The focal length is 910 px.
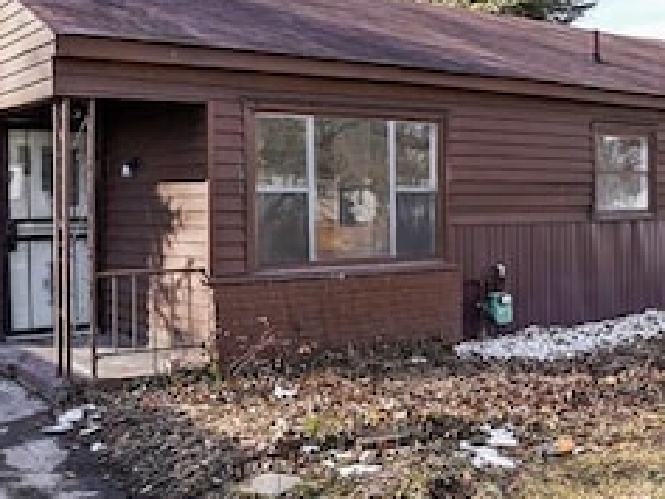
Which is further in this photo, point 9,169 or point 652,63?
point 652,63

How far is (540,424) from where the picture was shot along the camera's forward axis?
586 cm

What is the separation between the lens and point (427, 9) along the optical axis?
12.7 metres

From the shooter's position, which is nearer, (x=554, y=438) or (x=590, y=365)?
(x=554, y=438)

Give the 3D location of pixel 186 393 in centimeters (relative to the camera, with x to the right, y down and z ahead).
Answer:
(-103, 104, 691)

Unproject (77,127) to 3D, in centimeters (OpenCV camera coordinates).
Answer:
(-247, -122, 928)

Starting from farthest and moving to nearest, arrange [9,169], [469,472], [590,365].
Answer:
1. [9,169]
2. [590,365]
3. [469,472]

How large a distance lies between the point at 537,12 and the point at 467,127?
1607 centimetres

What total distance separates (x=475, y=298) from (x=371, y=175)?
1848mm

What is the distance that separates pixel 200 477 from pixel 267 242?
116 inches

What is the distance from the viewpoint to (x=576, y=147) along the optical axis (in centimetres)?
1007

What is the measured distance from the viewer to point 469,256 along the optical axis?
360 inches

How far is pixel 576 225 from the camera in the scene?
398 inches

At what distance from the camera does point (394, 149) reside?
850 centimetres

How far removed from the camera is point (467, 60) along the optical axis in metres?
9.27

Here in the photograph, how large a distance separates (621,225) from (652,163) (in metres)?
1.00

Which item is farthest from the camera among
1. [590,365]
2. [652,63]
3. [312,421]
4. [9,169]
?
[652,63]

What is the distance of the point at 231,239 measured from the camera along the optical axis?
24.8 ft

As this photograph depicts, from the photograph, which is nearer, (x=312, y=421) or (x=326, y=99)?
(x=312, y=421)

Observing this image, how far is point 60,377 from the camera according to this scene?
289 inches

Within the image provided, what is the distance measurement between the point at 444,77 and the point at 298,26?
4.89ft

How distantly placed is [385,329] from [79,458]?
3.26 meters

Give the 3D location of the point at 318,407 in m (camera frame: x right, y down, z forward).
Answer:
(-0.07, 1.06, 6.33)
